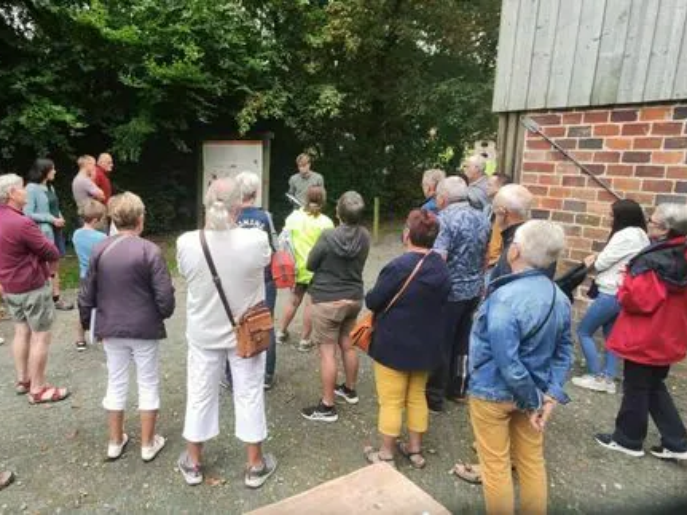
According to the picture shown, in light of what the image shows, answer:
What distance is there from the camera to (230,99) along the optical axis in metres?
10.6

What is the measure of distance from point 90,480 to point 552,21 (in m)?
5.66

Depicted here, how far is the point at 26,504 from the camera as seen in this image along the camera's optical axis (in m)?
2.91

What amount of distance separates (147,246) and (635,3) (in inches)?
182

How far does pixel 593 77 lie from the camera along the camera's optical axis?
5322 millimetres

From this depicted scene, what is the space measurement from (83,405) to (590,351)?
4.31 metres

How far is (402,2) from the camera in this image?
1243cm

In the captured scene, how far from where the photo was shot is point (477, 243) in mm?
4065

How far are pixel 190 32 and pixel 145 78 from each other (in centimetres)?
114

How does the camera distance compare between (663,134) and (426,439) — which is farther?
(663,134)

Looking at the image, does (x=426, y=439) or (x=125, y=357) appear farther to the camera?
(x=426, y=439)

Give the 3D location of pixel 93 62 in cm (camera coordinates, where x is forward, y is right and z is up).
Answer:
(889, -442, 345)

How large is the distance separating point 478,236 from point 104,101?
808cm

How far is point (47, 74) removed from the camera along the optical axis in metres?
8.35

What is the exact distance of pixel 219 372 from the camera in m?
3.26

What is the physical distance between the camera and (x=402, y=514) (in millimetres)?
2063

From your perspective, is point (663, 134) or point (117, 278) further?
point (663, 134)

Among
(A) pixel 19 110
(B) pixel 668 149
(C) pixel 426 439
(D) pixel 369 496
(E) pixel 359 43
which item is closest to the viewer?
(D) pixel 369 496

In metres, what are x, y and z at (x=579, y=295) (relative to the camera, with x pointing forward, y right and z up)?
(5.79, 2.34, -0.39)

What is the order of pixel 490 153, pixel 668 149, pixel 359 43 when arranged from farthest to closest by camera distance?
1. pixel 490 153
2. pixel 359 43
3. pixel 668 149

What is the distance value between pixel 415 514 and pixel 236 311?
153cm

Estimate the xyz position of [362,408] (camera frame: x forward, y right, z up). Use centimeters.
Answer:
(435, 14, -122)

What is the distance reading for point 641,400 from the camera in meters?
3.80
